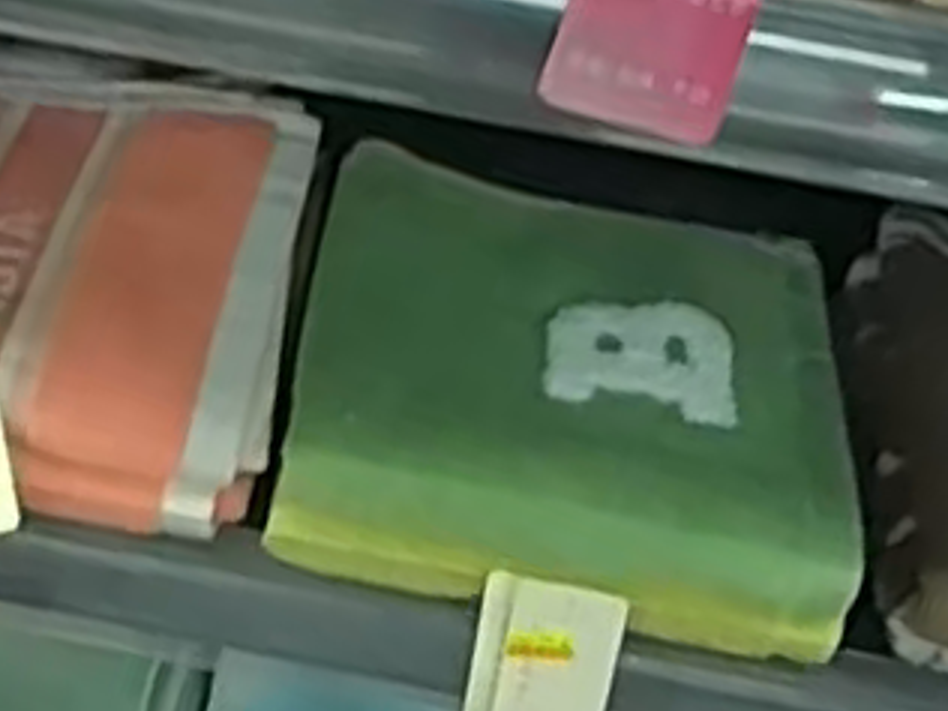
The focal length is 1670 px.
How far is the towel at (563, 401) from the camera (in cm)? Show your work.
Endpoints: (290, 376), (857, 490)
True size ≈ 20.1 cm
Size in pixels = sqrt((857 - 290)^2 + (490 - 376)^2) = 578 px
Depth = focal length * true size / size in pixels = 1670 * 20.1 / 578 = 58.1 cm
